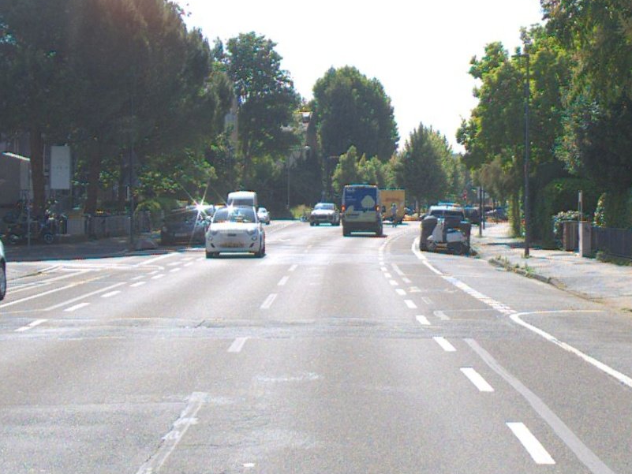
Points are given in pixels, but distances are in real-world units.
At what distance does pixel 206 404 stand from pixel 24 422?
4.86 feet

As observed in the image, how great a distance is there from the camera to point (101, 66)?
5007 centimetres

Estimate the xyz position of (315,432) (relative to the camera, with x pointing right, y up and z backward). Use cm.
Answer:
(0, -121, -830)

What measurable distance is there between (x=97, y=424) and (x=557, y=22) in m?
12.5

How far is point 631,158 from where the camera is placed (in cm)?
3640

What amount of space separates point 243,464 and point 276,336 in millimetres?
7539

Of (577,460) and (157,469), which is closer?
(157,469)

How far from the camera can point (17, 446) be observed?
25.8 feet

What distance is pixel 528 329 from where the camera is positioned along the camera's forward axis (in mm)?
16081

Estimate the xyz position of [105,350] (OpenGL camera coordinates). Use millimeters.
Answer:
(-2162, -1112, -13188)

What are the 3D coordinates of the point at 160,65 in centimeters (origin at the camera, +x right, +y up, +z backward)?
(-662, 699, -5422)

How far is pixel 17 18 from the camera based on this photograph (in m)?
46.7

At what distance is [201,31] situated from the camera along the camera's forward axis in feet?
196

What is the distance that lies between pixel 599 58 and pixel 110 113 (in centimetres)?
3191

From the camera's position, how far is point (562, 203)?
156 feet

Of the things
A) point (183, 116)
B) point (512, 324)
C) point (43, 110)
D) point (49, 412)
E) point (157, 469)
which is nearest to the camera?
point (157, 469)

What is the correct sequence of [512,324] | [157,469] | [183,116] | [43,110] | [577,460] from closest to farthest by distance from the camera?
1. [157,469]
2. [577,460]
3. [512,324]
4. [43,110]
5. [183,116]

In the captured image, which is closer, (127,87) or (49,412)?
(49,412)

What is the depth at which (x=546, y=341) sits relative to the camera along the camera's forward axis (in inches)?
571

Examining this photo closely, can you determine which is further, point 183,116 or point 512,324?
point 183,116

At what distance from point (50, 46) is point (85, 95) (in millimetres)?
4252

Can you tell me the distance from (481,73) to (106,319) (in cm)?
4077

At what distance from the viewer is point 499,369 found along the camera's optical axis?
466 inches
